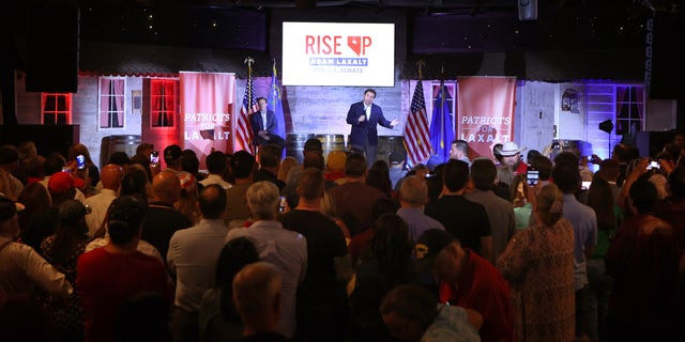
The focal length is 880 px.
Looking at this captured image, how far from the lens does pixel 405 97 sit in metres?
17.6

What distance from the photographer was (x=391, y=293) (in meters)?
3.11

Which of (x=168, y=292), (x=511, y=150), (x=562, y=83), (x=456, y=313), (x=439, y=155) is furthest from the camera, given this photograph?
(x=562, y=83)

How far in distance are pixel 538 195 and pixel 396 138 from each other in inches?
478

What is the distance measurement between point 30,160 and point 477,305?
15.0ft

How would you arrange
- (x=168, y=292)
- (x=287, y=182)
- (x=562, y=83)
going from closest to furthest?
(x=168, y=292) < (x=287, y=182) < (x=562, y=83)

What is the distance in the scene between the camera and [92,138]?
56.1 feet

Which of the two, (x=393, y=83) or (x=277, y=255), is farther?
(x=393, y=83)

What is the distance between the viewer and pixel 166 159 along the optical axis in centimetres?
781

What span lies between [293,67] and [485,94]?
365 cm

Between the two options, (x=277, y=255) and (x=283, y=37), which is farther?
(x=283, y=37)

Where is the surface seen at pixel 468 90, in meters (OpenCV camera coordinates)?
(2.38, -1.53, 16.69)

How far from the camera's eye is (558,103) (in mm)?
18547

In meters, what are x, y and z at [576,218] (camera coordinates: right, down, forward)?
(1.47, 0.30, 5.55)

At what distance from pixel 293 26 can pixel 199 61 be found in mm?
1969

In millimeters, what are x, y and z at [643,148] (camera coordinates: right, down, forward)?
(5161, -394, 15125)

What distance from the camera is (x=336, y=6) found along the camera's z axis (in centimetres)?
1744

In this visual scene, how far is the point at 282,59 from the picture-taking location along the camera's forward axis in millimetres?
16984

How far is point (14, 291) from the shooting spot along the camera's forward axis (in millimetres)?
4625

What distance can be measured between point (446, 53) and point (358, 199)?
1184 centimetres

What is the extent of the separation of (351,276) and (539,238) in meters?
1.02

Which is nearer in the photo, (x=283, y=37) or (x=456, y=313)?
(x=456, y=313)

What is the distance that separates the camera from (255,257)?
3812 millimetres
